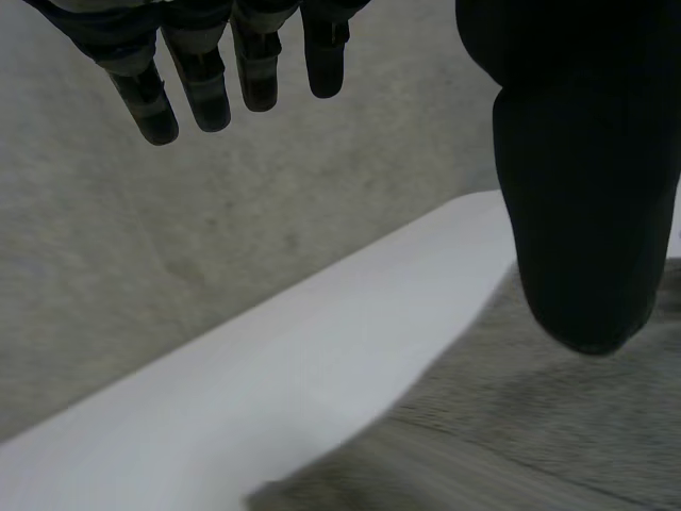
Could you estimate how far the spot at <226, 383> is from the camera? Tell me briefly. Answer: Roughly 19.3 inches from the viewpoint.
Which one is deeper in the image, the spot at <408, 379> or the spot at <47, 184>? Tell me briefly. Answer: the spot at <47, 184>
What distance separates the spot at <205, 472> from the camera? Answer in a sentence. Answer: It's about 14.1 inches away.
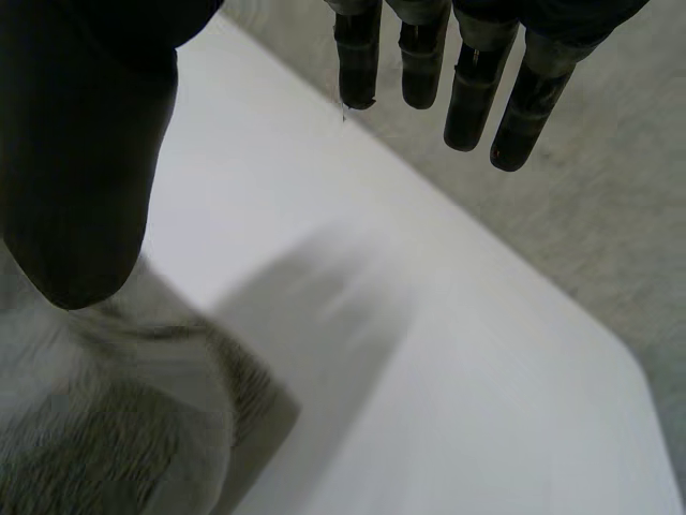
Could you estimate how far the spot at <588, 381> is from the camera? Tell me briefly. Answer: Roughly 15.6 inches from the viewpoint.
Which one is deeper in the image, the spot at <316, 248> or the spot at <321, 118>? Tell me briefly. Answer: the spot at <321, 118>
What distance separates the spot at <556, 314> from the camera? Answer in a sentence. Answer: It's about 18.0 inches away.
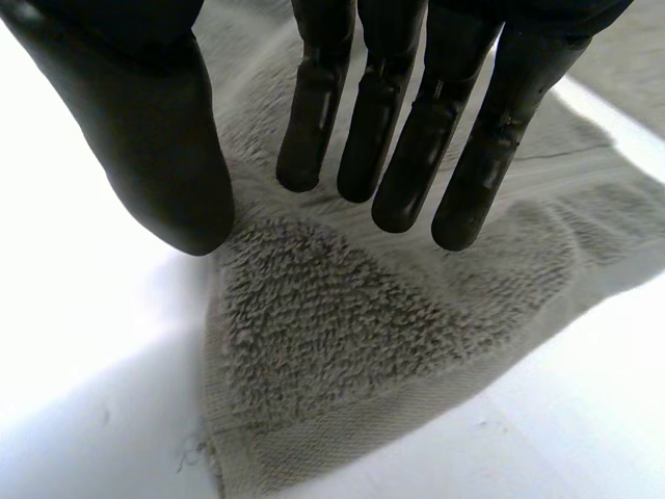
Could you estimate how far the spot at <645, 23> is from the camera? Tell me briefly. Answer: Roughly 19.3 inches from the viewpoint.
